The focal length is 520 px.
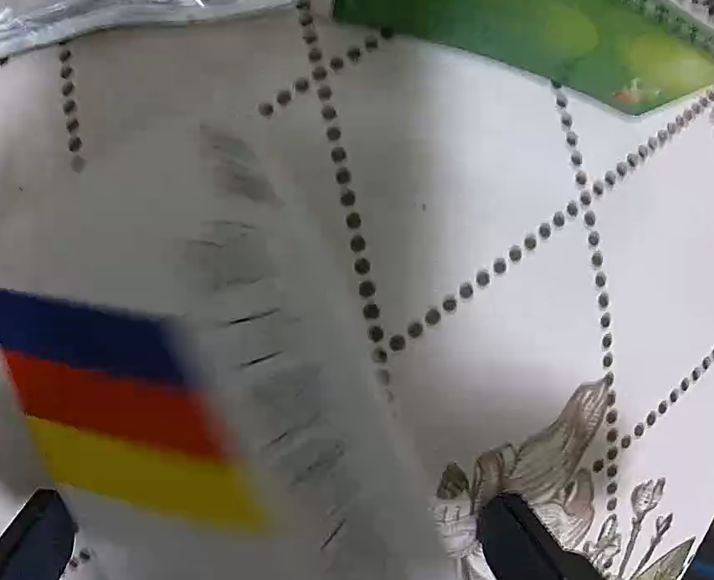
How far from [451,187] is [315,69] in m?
0.047

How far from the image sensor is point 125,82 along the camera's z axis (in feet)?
0.395

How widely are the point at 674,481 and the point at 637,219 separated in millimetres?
87

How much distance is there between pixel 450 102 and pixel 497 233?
3.7 cm

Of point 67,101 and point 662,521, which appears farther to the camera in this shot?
point 662,521

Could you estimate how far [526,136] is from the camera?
13.6 cm

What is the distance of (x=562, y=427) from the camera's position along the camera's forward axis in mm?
139

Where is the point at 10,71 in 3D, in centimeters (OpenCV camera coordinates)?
(-9.6, -6.7, 11.4)

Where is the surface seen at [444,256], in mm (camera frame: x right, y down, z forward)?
(23, -9, 134)

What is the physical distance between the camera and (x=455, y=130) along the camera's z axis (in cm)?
13.3

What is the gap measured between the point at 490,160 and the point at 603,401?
3.02 inches

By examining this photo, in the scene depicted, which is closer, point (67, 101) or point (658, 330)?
point (67, 101)

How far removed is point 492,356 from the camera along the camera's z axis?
0.446 feet

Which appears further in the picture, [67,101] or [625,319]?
[625,319]

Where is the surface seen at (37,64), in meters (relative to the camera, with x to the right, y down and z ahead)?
(-0.087, -0.068, 0.116)

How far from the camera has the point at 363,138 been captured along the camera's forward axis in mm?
131

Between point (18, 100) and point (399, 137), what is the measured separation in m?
0.106

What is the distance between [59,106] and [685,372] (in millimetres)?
203

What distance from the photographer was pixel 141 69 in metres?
0.121

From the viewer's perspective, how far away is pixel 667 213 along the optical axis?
5.52 inches

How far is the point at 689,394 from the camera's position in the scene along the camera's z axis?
0.469ft
